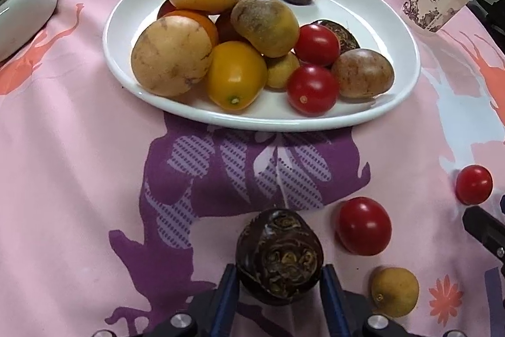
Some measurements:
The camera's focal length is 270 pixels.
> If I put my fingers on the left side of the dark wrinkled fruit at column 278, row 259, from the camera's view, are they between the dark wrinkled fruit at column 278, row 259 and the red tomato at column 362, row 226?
no
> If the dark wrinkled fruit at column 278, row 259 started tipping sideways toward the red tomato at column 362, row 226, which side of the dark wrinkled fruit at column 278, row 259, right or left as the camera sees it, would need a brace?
right
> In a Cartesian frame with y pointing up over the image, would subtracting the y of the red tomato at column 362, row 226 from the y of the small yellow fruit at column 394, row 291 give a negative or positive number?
negative
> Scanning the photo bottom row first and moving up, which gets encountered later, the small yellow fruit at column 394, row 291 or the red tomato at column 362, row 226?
the red tomato
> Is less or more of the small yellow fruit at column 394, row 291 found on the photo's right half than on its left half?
more
